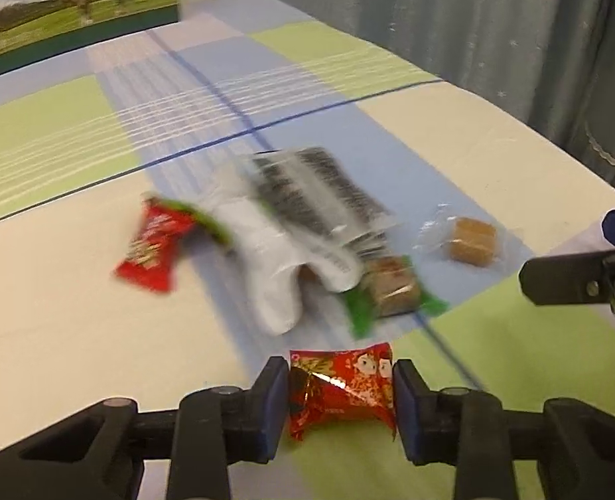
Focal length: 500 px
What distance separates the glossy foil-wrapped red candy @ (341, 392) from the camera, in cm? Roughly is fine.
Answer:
The depth is 14 centimetres.
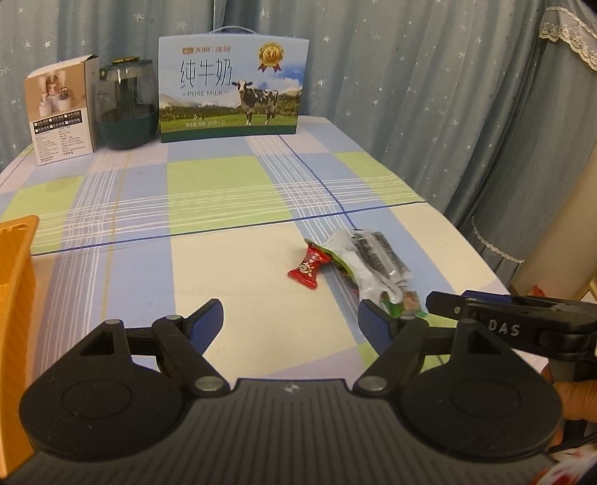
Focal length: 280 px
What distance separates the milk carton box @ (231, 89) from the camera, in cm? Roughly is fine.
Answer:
The depth is 45 centimetres.
